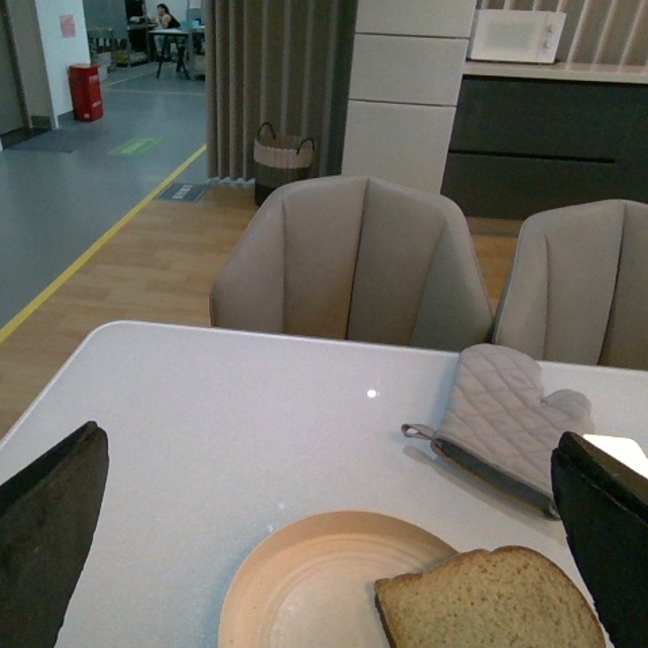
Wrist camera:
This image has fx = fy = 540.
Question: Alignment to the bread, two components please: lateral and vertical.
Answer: right 0.165 m, down 0.310 m

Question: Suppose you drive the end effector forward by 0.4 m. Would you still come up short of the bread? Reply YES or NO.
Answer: NO

